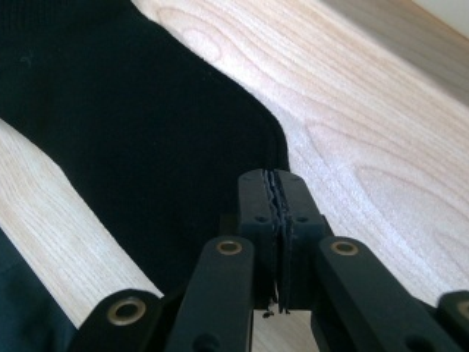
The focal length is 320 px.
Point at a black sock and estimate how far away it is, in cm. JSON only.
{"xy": [151, 129], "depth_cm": 13.5}
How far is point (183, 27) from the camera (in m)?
0.160
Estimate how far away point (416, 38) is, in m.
0.141
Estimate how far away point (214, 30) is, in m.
0.157
